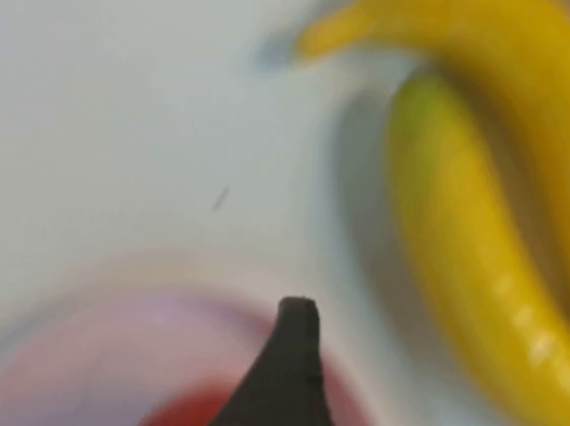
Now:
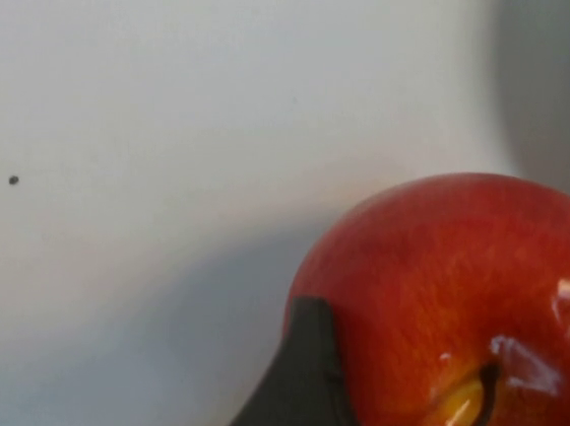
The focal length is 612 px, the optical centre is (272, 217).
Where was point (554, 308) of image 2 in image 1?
out of view
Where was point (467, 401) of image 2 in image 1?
out of view
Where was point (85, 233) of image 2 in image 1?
out of view
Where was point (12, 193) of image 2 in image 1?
out of view
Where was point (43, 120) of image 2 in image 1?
out of view
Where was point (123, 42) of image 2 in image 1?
out of view
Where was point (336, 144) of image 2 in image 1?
out of view
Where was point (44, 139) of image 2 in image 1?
out of view
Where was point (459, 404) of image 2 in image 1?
out of view
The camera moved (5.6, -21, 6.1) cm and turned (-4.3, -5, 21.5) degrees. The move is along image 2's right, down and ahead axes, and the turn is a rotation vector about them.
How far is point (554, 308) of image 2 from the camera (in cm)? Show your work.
Same point in image 1: out of view, so can't triangulate
Depth ≈ 9.5 cm
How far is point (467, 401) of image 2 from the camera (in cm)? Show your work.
Same point in image 1: out of view, so can't triangulate
Depth ≈ 10.1 cm
